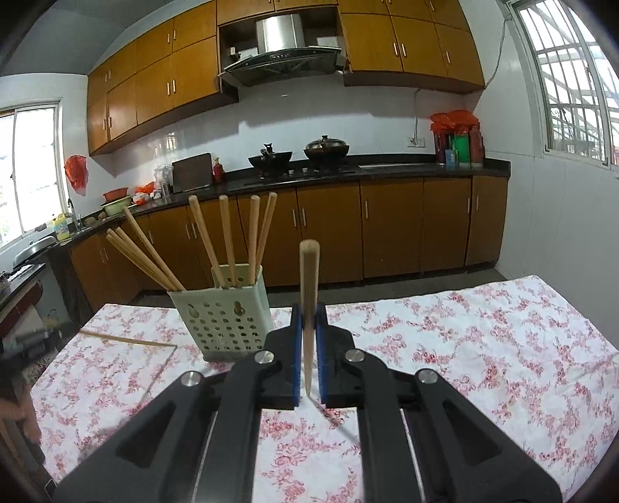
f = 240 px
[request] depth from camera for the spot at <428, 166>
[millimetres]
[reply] Depth: 1535 mm.
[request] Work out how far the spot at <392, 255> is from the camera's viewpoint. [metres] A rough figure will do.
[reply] The depth is 1.53 m.
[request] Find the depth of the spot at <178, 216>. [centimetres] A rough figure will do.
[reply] Close to 149 cm.
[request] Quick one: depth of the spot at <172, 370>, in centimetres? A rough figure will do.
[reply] Close to 32 cm.
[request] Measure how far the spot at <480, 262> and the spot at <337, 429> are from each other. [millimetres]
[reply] Estimated: 1842 mm.
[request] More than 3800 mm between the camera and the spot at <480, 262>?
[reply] no
